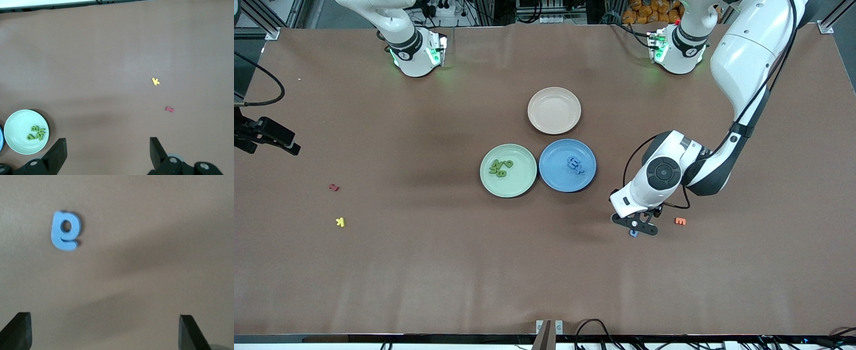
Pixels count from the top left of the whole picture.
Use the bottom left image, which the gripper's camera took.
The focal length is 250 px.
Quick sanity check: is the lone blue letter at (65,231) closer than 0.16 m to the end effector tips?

yes

